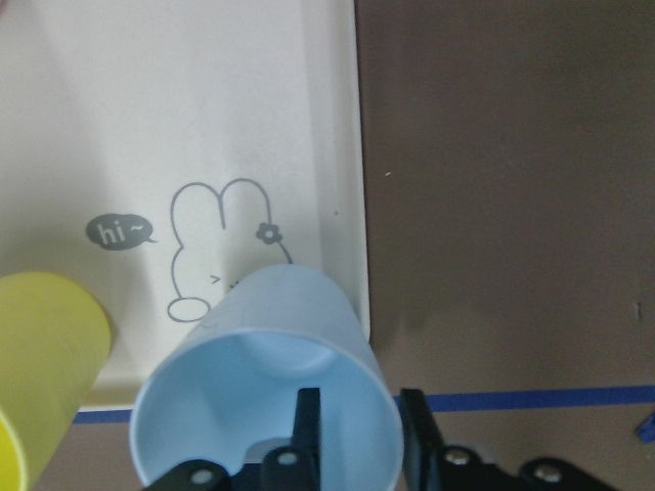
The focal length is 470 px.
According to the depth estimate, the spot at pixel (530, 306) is 21 centimeters from the camera.
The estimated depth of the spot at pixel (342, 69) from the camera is 18 centimeters.
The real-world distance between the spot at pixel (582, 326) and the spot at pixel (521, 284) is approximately 4 centimeters.
